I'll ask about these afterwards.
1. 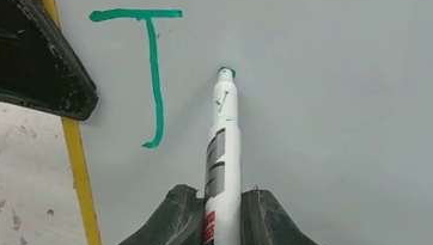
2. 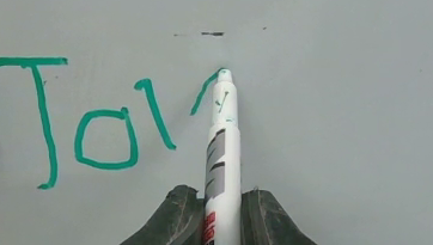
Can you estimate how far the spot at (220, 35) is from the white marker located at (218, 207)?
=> 6.9 cm
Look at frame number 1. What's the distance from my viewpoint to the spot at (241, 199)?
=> 13.5 cm
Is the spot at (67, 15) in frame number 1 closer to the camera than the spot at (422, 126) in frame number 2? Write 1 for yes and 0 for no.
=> 1
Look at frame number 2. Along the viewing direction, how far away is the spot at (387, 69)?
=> 18.7 cm
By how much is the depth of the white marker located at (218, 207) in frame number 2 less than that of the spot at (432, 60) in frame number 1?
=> 4.8 cm
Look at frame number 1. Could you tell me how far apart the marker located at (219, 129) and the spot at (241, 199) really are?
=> 2.6 cm
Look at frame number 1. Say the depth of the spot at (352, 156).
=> 20.1 cm
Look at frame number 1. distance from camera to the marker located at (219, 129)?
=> 15.2 cm
